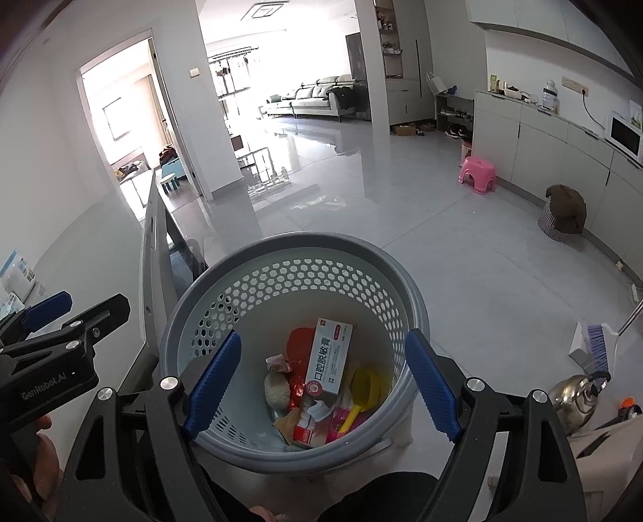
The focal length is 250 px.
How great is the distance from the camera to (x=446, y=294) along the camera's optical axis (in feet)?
3.49

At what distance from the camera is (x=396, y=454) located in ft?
2.05

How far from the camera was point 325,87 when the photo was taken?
403.5 cm

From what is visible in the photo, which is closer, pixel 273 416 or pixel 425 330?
pixel 425 330

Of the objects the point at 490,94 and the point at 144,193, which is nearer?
the point at 144,193

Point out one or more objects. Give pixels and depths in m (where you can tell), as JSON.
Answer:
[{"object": "covered small bin", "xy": [562, 215]}, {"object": "grey perforated trash basket", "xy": [305, 253], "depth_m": 0.315}, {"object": "pale round ball", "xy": [277, 390], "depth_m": 0.358}, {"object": "metal kettle", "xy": [574, 397]}, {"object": "pink stool", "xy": [477, 168], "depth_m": 1.563}, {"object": "brush", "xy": [594, 345]}]

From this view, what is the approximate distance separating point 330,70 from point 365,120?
150.5 centimetres

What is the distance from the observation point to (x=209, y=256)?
1567 millimetres

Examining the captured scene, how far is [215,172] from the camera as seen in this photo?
211.4 cm

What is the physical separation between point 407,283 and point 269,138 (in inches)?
169.90

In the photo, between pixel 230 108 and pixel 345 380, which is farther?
pixel 230 108

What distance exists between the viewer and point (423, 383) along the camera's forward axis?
0.09 meters

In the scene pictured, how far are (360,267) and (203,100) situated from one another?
2323 mm

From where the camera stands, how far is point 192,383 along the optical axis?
72 mm

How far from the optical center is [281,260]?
1.055 ft

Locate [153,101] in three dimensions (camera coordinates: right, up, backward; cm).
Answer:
(-374.9, 382.7, -346.1)

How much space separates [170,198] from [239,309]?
306.9 centimetres

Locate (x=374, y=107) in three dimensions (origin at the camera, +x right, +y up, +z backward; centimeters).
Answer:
(73.0, 234.5, -283.7)
